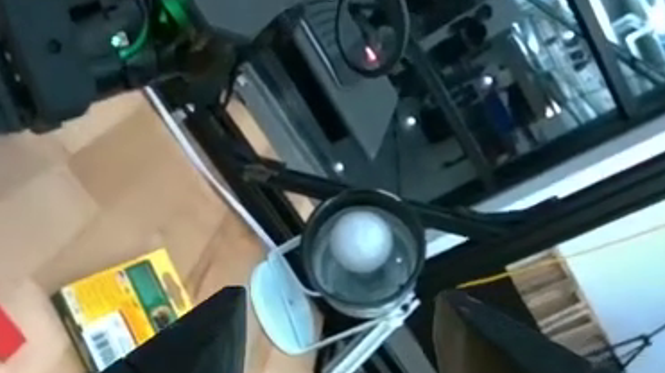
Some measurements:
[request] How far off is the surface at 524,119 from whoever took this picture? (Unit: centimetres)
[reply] 363.6 cm
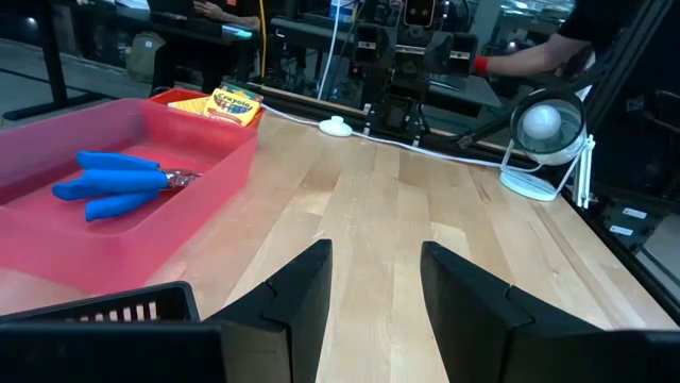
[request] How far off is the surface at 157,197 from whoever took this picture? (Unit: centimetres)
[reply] 38.6 cm
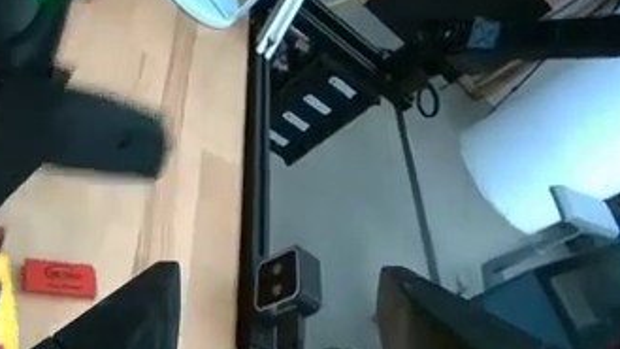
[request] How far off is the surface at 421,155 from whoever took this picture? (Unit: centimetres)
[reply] 337.6 cm
